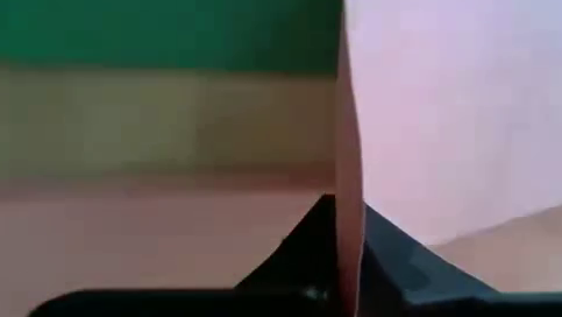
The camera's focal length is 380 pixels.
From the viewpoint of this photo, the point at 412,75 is 18.1 centimetres away.
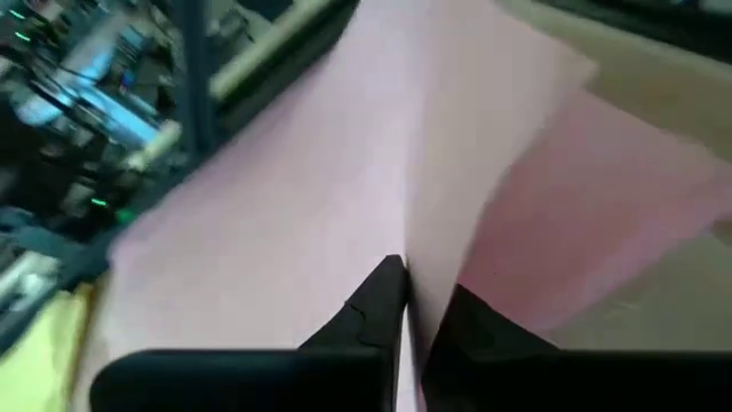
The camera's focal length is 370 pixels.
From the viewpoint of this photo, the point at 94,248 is 29.4 centimetres away.
